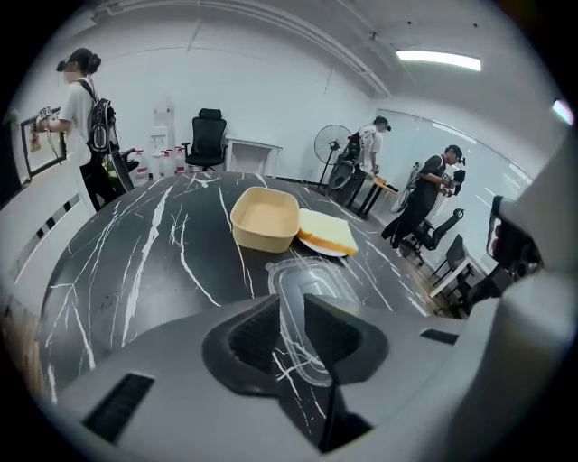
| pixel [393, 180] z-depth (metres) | 2.3 |
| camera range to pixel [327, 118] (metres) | 2.2 |
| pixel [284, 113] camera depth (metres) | 1.9 |
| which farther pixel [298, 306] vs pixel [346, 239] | pixel [346, 239] |
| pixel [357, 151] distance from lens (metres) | 1.6 |
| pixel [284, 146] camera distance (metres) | 2.3 |
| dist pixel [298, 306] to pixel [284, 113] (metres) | 2.8 |
